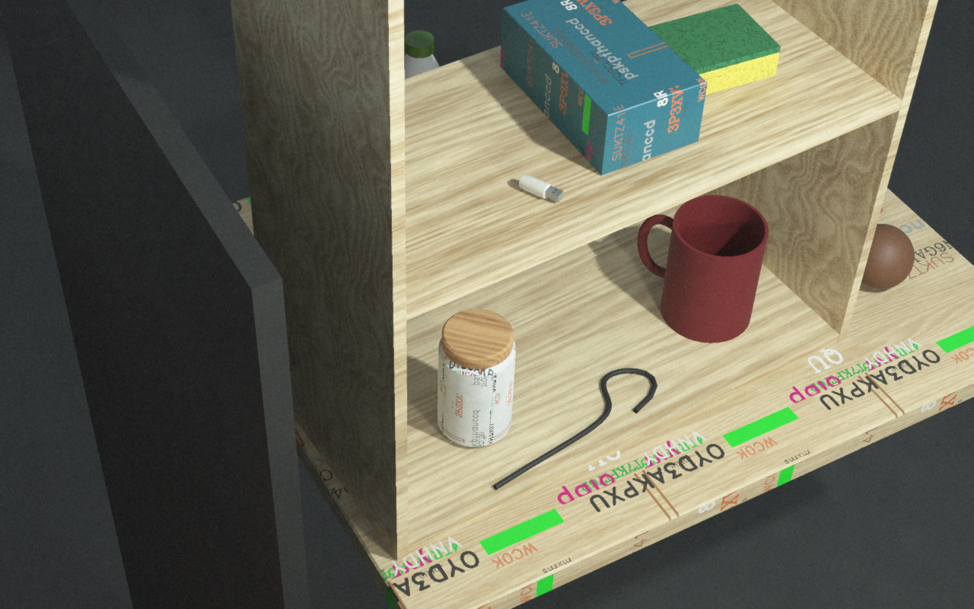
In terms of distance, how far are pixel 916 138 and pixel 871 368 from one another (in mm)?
1497

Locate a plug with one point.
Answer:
[540,188]

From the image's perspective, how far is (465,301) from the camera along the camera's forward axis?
1.58 m

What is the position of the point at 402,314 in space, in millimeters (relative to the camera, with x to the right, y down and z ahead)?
(-62, 8, 1163)

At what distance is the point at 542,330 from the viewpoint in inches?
61.28

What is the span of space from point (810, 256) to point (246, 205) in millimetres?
591

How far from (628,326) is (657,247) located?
121mm

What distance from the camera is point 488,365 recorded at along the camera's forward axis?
1371mm

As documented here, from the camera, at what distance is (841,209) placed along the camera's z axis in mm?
1489

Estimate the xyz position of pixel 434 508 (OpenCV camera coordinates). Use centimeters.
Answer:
(-4.7, 17.9, 139.7)

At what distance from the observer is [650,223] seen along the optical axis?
1542mm

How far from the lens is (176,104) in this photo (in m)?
2.94

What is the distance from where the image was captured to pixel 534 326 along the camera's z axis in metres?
1.56

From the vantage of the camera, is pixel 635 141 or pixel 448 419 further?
pixel 448 419

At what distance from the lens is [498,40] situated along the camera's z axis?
311.7 centimetres

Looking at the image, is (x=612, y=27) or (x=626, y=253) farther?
(x=626, y=253)

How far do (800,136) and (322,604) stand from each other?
3.690 ft

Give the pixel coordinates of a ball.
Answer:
[888,258]

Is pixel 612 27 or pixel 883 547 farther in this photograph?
pixel 883 547
